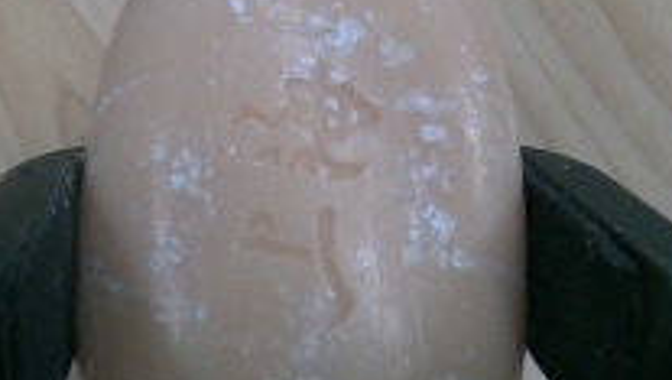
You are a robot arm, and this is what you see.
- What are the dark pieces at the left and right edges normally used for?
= Grasping and holding things
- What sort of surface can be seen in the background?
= It is a light surface with a wood-grain look.
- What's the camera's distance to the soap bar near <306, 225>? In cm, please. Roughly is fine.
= 7
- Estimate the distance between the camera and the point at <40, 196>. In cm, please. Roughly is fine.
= 7
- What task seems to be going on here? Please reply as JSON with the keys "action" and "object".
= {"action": "gripping", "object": "smooth tan object with engraved characters"}
